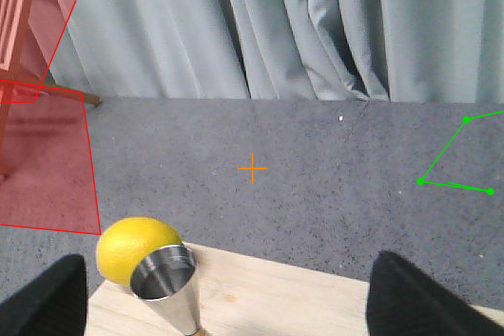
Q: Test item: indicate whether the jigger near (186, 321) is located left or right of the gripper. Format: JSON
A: {"answer": "left"}
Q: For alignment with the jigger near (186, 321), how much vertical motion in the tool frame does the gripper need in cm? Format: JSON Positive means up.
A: {"up_cm": -13.8}
